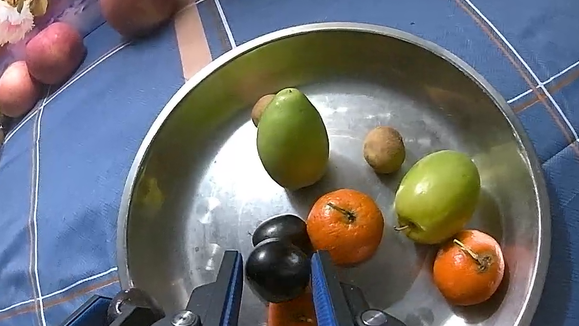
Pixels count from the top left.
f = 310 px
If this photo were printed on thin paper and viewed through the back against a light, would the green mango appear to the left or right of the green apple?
right

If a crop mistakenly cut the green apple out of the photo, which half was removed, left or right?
right

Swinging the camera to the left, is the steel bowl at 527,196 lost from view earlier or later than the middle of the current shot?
earlier

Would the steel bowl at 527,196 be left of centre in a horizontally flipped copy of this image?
yes

